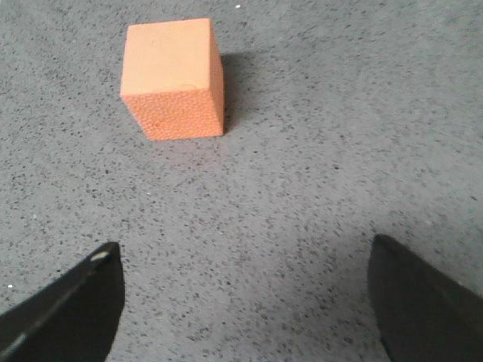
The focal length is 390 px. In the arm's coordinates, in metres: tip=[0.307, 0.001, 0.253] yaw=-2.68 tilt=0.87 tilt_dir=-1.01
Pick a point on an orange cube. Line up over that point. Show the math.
Orange cube: at (172, 80)
Spot straight below the gripper: (281, 326)
Gap right in the image ≈ -0.060 m
Gap up in the image ≈ 0.143 m
Image right, in the arm's axes = (cos(yaw), sin(yaw)) = (cos(-2.68), sin(-2.68)) = (-0.895, -0.445)
Image up, in the arm's axes = (-sin(yaw), cos(yaw)) = (0.445, -0.895)
Move = gap right × image right + gap up × image up = -0.060 × (-0.895, -0.445) + 0.143 × (0.445, -0.895) = (0.117, -0.101) m
Target = tip + move = (0.307, 0.001) + (0.117, -0.101) = (0.424, -0.100) m
Length of the move = √(0.117² + (-0.101)²) = 0.155 m
Lined up to begin with (within 0.02 m)? 0.155 ≥ 0.02, so no
